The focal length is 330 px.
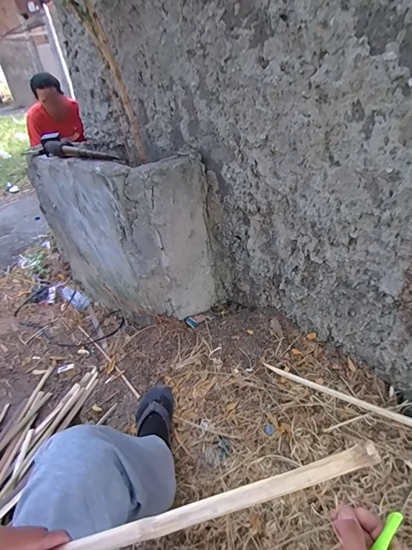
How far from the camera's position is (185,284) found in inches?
45.29

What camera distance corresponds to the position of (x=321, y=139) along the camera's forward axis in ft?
2.518

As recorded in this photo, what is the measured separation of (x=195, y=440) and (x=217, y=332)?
0.350 metres

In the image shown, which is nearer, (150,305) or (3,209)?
(150,305)

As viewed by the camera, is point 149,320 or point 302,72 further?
point 149,320

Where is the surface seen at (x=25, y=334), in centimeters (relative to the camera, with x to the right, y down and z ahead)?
(-72.3, 24.3, 137.7)

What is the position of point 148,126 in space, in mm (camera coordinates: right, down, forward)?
(-185, -483, 1143)

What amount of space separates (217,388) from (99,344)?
517mm

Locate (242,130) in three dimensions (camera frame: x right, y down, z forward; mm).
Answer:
(98, -381, 909)

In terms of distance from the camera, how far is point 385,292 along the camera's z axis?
2.725 feet

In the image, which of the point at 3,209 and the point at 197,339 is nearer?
the point at 197,339

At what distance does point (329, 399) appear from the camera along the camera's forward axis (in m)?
0.894

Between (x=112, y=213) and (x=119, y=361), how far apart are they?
1.622 feet

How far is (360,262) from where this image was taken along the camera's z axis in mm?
846

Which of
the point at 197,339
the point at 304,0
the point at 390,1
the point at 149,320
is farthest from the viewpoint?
the point at 149,320

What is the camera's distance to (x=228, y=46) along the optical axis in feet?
2.733

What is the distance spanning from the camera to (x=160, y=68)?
1006 mm

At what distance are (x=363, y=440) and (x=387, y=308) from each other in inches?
13.39

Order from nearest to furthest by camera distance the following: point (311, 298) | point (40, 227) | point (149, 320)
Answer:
1. point (311, 298)
2. point (149, 320)
3. point (40, 227)

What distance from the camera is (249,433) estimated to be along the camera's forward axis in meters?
0.869

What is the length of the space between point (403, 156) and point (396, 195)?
78 millimetres

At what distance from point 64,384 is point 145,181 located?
0.722 meters

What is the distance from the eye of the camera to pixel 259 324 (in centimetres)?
110.5
